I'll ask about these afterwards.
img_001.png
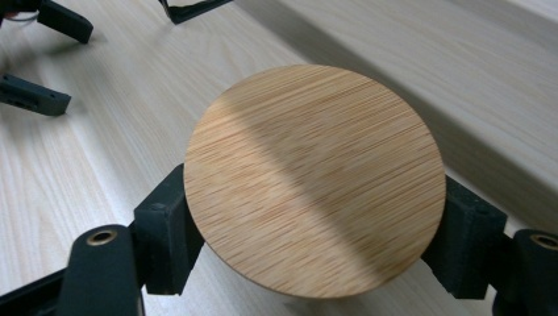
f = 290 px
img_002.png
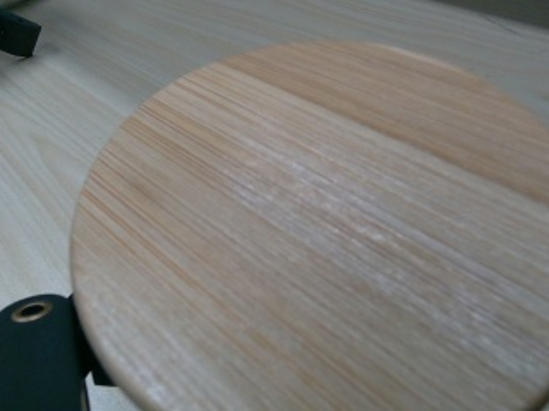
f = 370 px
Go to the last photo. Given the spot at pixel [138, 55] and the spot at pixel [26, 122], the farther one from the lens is the spot at pixel [138, 55].
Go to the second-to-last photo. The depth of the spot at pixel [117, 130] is 223 millimetres.
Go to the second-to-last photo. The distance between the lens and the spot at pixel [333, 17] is 293 millimetres.
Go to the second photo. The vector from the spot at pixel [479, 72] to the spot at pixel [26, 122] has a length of 245 millimetres.
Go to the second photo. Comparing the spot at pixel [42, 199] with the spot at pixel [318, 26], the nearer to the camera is the spot at pixel [42, 199].
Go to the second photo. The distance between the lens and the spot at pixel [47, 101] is 212 millimetres.
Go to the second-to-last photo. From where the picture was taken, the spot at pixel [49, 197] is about 194 millimetres away.
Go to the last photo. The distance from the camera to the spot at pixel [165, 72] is 220 millimetres.
